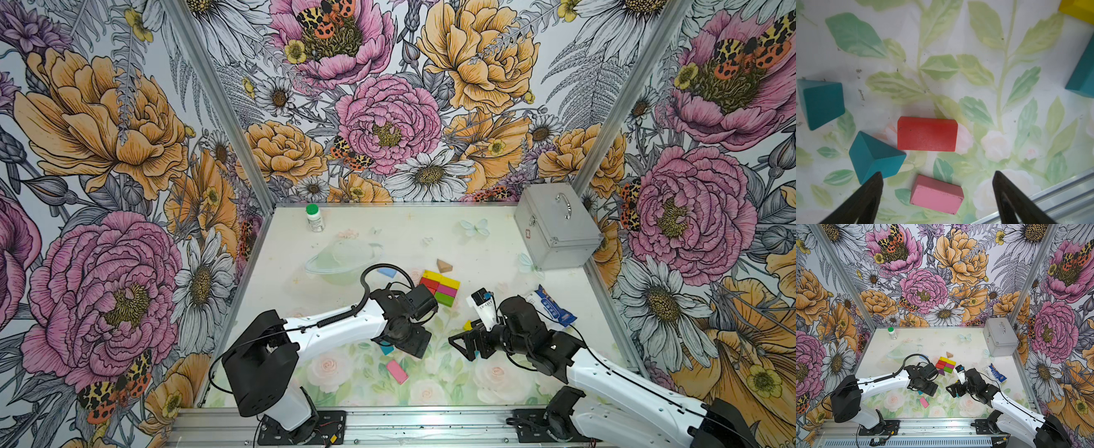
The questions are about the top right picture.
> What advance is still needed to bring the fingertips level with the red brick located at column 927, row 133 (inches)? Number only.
1.6
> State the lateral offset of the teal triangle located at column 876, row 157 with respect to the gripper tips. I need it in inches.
2.4 to the left
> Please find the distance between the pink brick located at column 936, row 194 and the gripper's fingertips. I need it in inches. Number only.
2.6
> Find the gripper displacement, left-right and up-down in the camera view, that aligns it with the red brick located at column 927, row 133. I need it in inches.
0.5 to the left, then 0.4 up
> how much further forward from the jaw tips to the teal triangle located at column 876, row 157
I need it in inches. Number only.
1.0
